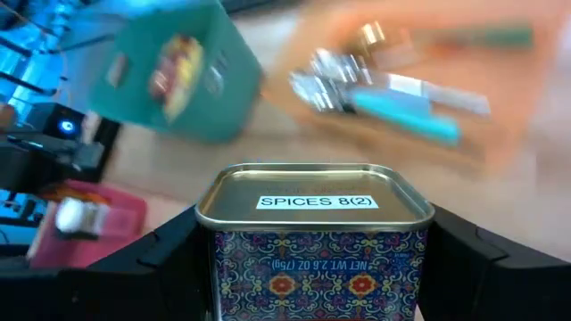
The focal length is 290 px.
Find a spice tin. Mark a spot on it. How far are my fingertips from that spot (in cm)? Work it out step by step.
Where the fingertips would meet: pixel (312, 208), depth ≈ 10.9 cm
Spice tin: pixel (318, 226), depth ≈ 7.0 cm
Forward = object depth - fingertip depth = 7.0 - 10.9 = -3.9 cm
Right of the fingertips ≈ -0.2 cm
Down from the fingertips ≈ -0.2 cm
Distance = √(forward² + right² + down²) = √((-3.9)² + (-0.2)² + (-0.2)²) = 3.9 cm
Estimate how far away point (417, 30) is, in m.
0.339
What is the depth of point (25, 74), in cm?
347.2
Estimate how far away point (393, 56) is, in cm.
34.5
